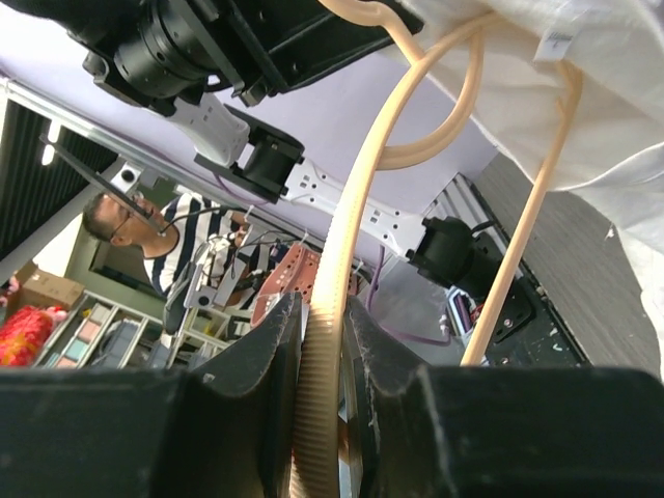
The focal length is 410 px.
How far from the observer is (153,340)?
4.105 metres

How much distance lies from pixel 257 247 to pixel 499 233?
0.500 meters

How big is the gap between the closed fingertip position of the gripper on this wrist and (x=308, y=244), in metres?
0.757

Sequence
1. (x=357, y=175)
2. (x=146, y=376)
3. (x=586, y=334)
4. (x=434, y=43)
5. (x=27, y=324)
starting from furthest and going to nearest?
(x=27, y=324) > (x=586, y=334) > (x=434, y=43) > (x=357, y=175) > (x=146, y=376)

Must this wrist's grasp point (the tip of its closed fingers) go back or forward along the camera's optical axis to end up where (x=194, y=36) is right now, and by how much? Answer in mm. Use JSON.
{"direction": "forward", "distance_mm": 76}

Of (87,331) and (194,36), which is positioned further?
(87,331)

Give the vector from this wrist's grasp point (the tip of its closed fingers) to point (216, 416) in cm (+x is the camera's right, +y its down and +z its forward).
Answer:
(-0.9, -0.1, -10.7)

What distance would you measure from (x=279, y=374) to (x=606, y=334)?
0.459 m

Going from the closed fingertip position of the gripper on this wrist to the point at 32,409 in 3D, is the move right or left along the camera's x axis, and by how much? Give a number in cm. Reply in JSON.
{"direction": "left", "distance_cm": 2.1}

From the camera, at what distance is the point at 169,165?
799 millimetres

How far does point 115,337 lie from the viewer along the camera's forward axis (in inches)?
150.94

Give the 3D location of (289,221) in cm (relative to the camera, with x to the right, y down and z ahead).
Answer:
(-8.0, -7.1, 89.4)

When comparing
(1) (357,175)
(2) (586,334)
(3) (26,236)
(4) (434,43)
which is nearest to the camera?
(1) (357,175)

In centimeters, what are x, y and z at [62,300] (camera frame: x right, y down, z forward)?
(-242.1, 42.7, 370.3)

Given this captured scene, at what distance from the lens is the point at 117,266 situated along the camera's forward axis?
177.17 inches

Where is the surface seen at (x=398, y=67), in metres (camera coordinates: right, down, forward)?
(0.128, -0.327, 0.714)

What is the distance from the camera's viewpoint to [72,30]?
244 millimetres

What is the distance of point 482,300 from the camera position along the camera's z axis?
0.583m

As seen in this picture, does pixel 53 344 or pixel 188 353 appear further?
pixel 188 353

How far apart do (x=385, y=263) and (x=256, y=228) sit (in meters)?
0.306

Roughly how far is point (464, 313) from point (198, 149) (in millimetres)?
449

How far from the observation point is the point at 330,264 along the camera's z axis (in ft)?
0.423

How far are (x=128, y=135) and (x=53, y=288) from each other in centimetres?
368.5

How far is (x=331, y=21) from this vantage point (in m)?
0.196

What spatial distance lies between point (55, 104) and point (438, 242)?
0.722 m

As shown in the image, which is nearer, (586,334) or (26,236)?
(586,334)

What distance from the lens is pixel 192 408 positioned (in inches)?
1.43
